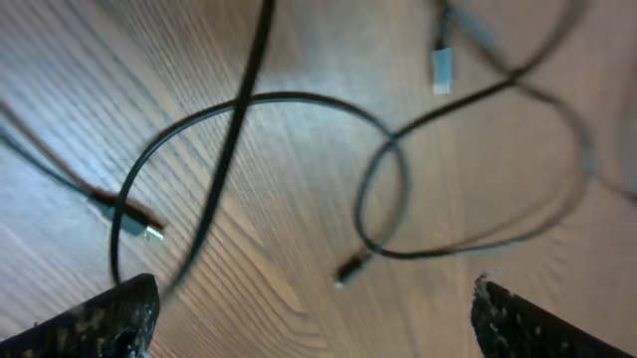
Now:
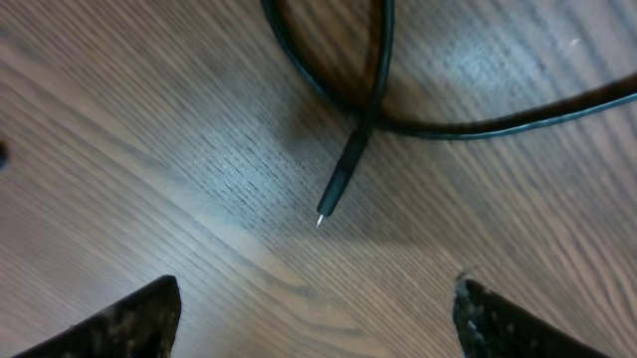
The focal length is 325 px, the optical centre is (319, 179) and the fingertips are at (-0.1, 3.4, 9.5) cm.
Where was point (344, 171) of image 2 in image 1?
[356, 267]
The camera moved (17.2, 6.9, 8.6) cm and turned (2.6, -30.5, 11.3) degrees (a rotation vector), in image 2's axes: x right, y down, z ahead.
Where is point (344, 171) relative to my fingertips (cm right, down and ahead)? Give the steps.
In image 1: (356, 267)
Lens distortion: small
Without the rotation = (356, 267) rotated by (-2.6, 30.5, -11.3) degrees = (591, 277)
Shift in x = 591 - 344 = 247 px
Pixels from centre = 591 - 319 = 272 px
Depth = (focal length * move right - pixels from centre * move ahead) / shift = (325 * 17.2 - 272 * 8.6) / 247 = (5590 - 2339.2) / 247 = 3250.8 / 247 = 13.2 cm
Right of the camera = (x - centre x) * depth / focal length = (344 - 319) * 13.2 / 325 = 1.0 cm
Down from the camera = (y - centre y) * depth / focal length = (171 - 179) * 13.2 / 325 = -0.3 cm
Offset = (right, down, depth) - fingertips = (1.0, -0.3, 13.2) - (-0.1, 3.4, 9.5) = (1.1, -3.7, 3.7) cm
Is that point where the fingertips would close? no
